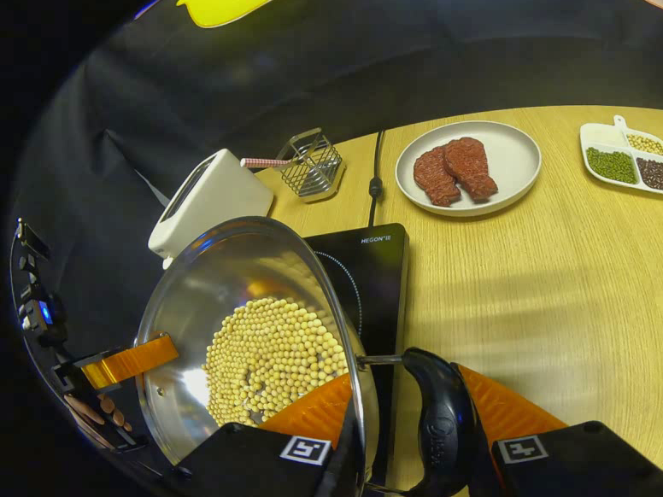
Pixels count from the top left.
range to the spot at (286, 233) (cm)	17
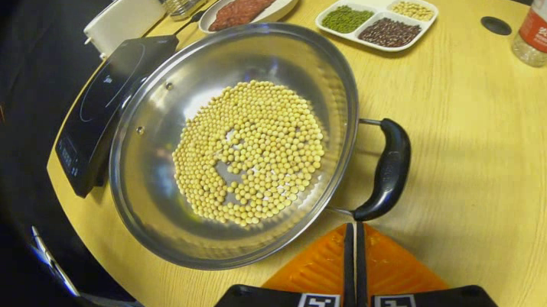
range to the spot at (201, 130) (cm)	29
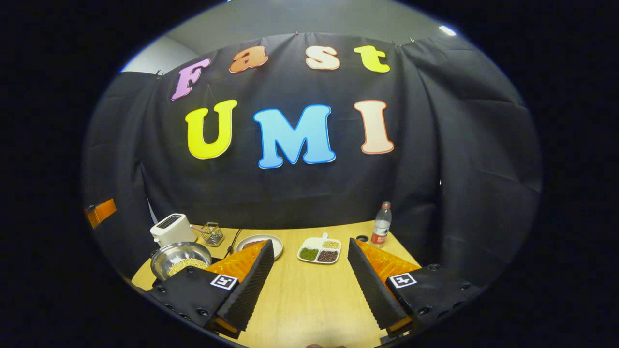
range to the spot at (315, 190) (cm)	72
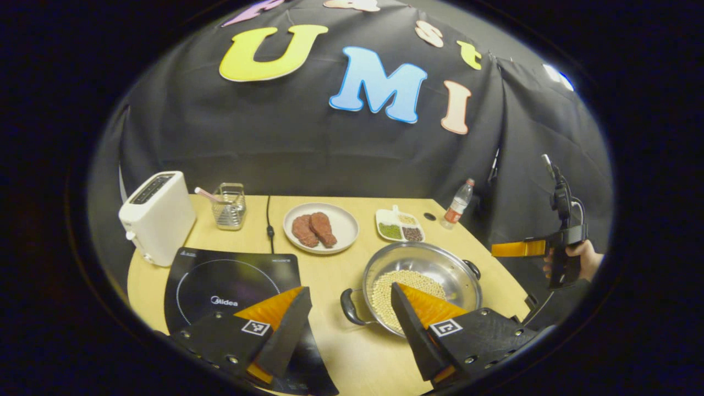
range to the spot at (274, 262) (cm)	31
